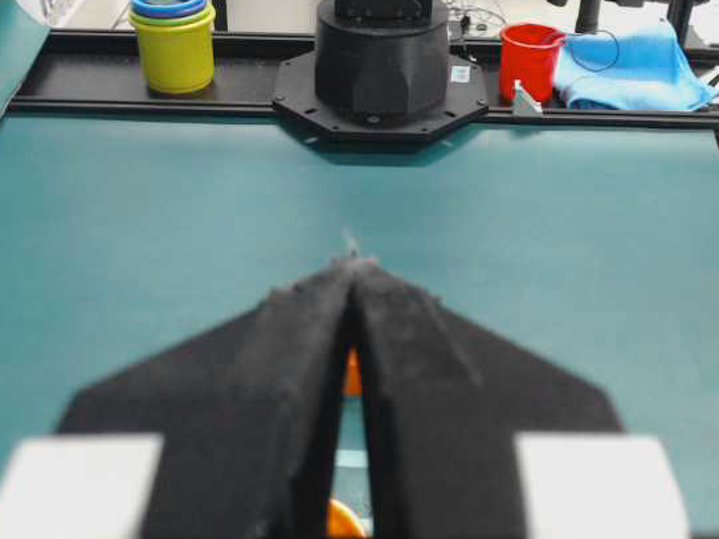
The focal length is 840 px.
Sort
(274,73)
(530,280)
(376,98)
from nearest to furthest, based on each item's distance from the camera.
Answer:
(530,280) → (376,98) → (274,73)

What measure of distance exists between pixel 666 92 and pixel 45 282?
648 mm

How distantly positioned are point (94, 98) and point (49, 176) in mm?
157

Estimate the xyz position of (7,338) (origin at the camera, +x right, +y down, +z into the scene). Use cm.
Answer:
(-23.3, 4.6, 55.3)

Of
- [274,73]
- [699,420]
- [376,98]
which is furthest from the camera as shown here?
[274,73]

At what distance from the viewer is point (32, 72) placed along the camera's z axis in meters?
0.943

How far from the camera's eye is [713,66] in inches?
38.73

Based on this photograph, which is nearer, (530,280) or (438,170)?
(530,280)

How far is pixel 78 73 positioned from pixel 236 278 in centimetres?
45.4

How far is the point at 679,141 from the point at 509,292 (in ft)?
1.141

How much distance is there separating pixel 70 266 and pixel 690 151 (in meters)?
0.585

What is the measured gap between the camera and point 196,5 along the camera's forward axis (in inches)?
33.09

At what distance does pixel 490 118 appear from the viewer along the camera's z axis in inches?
33.35

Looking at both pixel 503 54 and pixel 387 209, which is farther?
pixel 503 54

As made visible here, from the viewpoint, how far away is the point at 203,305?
586mm

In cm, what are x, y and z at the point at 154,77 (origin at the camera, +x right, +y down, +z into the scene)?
(-21.5, -20.1, 87.6)

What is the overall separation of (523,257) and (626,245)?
88 mm

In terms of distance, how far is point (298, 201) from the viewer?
718mm

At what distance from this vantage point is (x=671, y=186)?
760 millimetres

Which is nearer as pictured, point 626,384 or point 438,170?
point 626,384

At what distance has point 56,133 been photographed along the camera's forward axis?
0.836 m

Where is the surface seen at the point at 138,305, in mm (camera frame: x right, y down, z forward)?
(-154, 25, 586)

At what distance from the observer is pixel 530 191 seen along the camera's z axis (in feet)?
2.448
